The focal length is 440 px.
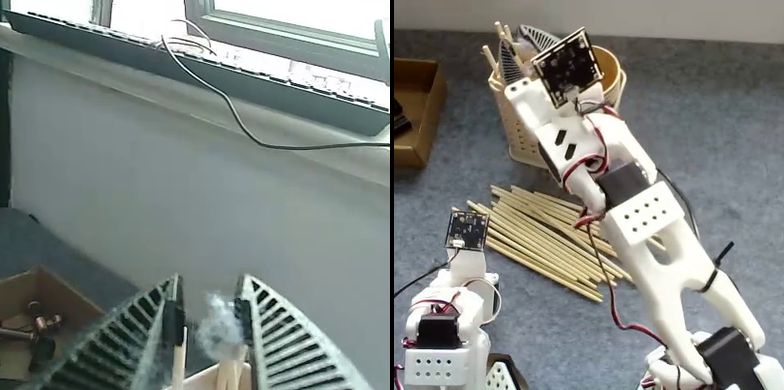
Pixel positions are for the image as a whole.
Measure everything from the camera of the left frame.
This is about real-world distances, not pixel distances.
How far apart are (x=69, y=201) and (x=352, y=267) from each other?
1.296ft

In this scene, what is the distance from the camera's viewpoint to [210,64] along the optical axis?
39.4 cm

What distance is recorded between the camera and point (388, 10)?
68.2 centimetres

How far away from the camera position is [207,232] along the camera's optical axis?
48.5 centimetres

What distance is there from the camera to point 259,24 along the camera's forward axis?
2.636 feet

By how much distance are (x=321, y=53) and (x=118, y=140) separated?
0.400 metres

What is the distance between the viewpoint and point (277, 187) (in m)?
0.422

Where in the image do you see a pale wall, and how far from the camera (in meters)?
[298, 264], 0.425 meters

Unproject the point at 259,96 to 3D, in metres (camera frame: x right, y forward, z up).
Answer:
(0.056, 0.378, 0.086)

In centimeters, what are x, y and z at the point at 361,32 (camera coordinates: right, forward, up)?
(27.3, 71.3, 26.6)

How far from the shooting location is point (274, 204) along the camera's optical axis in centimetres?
42.7

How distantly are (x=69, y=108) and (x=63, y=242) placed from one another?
0.621ft

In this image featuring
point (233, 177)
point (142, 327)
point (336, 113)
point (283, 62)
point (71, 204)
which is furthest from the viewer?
point (283, 62)

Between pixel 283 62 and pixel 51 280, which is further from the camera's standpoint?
pixel 283 62

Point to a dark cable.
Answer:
(279, 146)

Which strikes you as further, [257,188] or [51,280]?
[51,280]

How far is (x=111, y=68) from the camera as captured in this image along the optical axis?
474mm

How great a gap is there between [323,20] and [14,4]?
0.484 meters

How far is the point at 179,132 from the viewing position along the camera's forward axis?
1.570 feet
